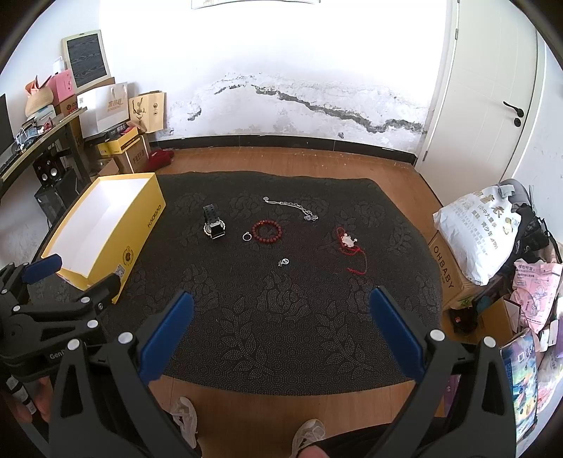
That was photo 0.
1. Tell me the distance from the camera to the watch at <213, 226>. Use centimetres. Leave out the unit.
42.2
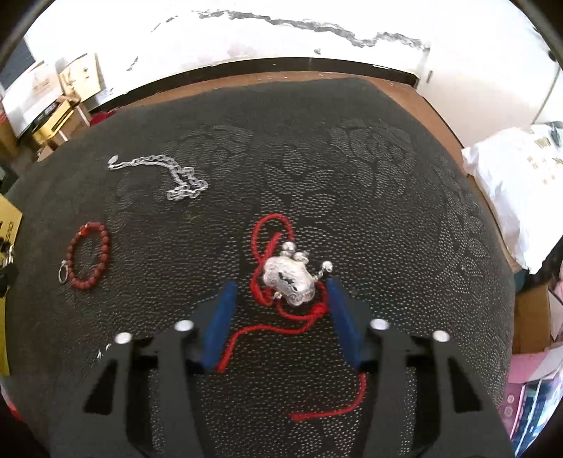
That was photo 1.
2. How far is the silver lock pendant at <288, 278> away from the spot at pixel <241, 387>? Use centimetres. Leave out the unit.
7.1
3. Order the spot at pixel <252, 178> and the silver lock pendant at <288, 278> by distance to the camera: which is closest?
silver lock pendant at <288, 278>
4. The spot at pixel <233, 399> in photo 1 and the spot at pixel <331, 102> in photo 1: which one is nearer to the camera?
spot at pixel <233, 399> in photo 1
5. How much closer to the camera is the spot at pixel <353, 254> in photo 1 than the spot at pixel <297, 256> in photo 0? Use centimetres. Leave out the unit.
30.6
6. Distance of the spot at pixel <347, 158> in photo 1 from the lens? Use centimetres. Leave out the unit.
17.0
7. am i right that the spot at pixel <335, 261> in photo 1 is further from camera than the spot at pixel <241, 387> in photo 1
Yes.
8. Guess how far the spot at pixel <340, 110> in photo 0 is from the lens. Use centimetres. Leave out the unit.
145.7
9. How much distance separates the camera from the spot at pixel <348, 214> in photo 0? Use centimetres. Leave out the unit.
53.4
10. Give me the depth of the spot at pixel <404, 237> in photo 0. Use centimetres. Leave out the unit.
48.7
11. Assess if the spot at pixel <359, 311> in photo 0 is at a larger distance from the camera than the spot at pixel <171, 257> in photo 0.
No.
